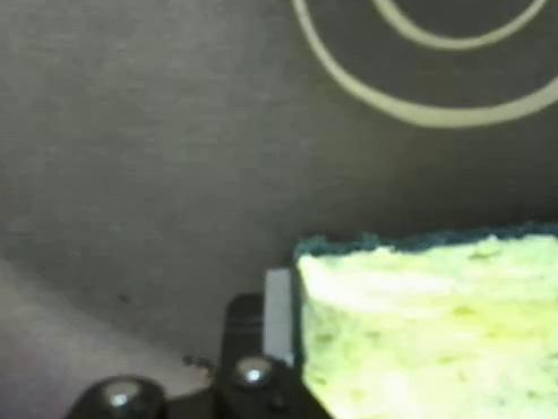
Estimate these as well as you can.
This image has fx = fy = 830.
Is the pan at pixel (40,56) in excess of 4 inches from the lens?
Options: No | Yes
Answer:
Yes
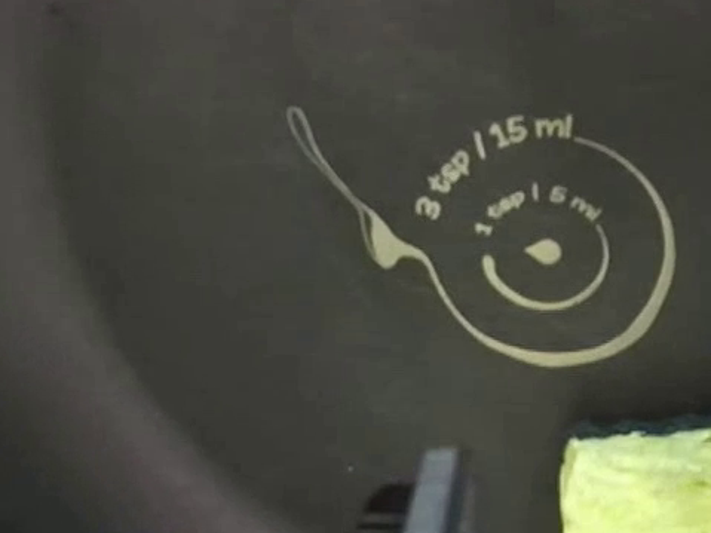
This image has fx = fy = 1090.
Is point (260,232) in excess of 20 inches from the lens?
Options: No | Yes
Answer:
No
